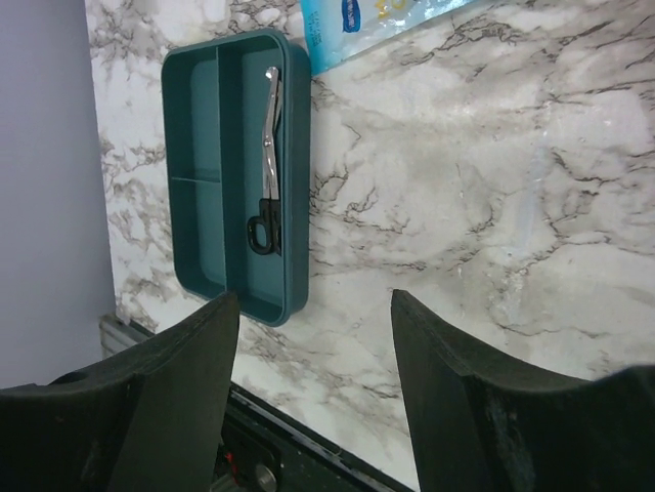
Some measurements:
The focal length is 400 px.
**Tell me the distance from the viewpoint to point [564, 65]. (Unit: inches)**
Point [564, 65] sits about 7.5 inches away.

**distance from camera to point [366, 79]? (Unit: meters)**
It's 0.257 meters away.

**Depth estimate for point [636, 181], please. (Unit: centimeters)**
The depth is 18.1 centimeters.

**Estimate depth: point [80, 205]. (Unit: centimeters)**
The camera is 55.3 centimeters from point [80, 205].

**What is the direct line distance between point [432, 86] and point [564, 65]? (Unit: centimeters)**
The distance is about 6.7 centimeters.

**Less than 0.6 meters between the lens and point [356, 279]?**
yes

